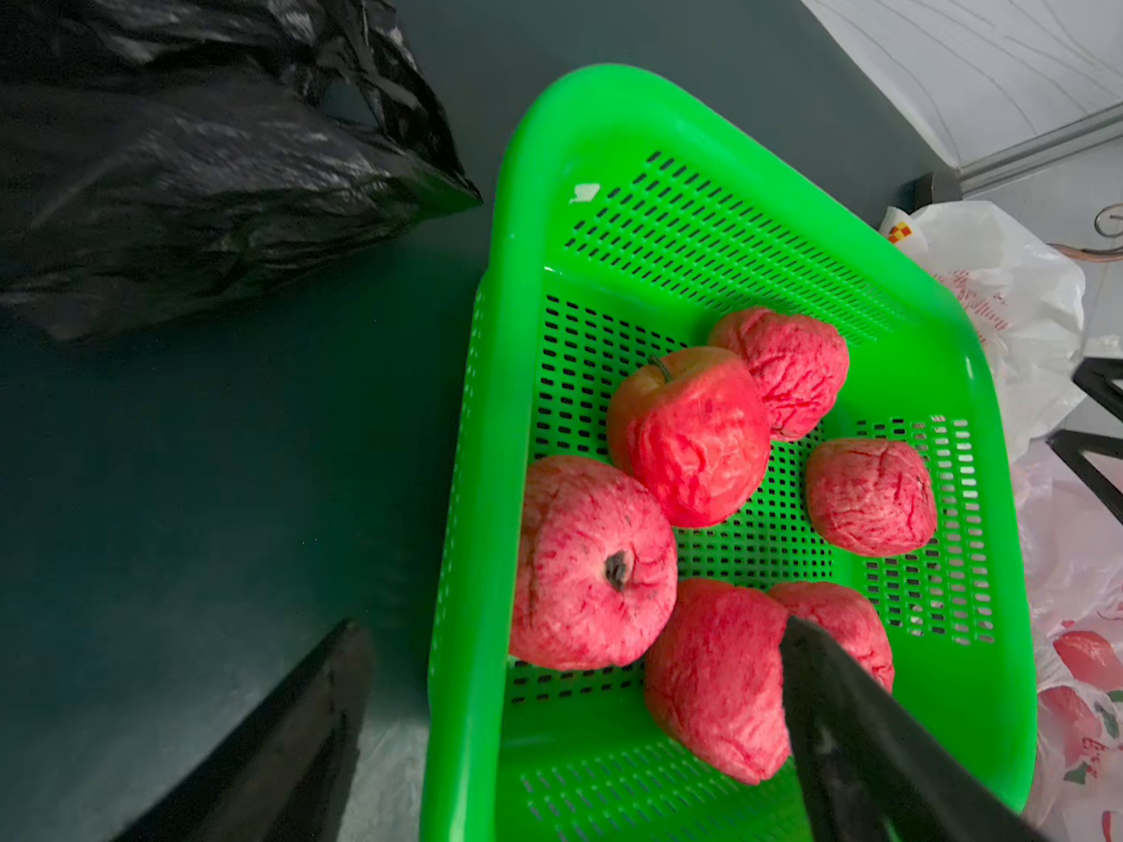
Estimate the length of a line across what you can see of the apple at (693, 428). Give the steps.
Physical size ≈ 6.8 cm
Endpoints: (639, 370), (753, 492)
Size in the image = √((753 - 639)² + (492 - 370)²) = 167 px
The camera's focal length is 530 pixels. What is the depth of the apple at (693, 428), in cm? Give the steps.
Distance = focal length · physical size / size in the image = 530 · 6.8 / 167 = 21.6 cm
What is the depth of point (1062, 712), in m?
0.41
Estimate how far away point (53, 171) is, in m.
0.12
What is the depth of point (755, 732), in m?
0.20
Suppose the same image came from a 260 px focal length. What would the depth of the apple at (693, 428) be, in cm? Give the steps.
Distance = focal length · physical size / size in the image = 260 · 6.8 / 167 = 10.6 cm
